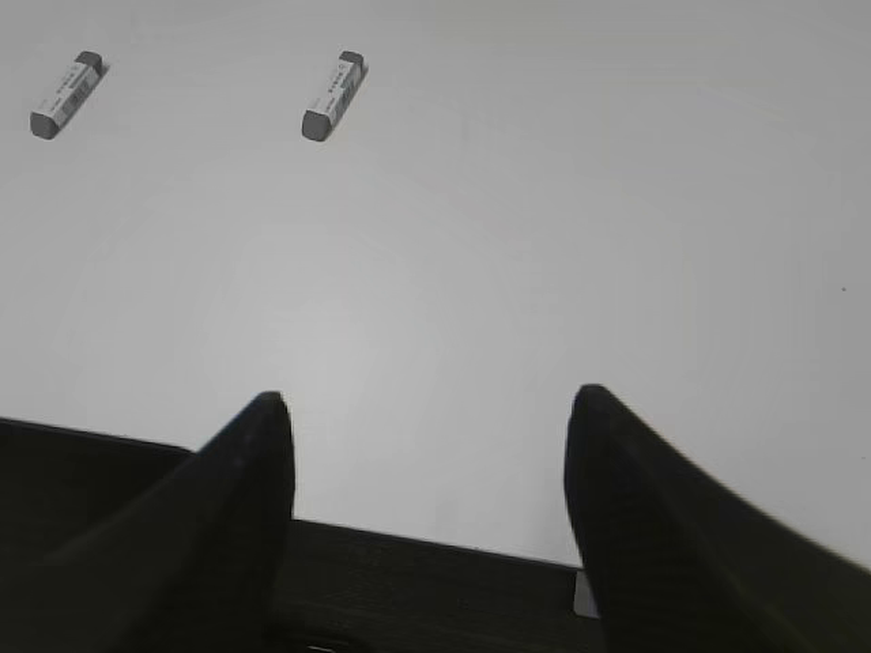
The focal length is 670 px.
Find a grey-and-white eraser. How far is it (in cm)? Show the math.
Pixel: (68, 94)
Endpoints: (35, 134), (99, 56)
Span in pixels = sqrt((99 - 35)**2 + (134 - 56)**2) = 101 px
True span ~ 6.4 cm
Depth = focal length * true span / span in pixels = 670 * 6.4 / 101 = 42.5 cm
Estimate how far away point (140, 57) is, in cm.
44.4
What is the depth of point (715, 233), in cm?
36.5
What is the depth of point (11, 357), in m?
0.35
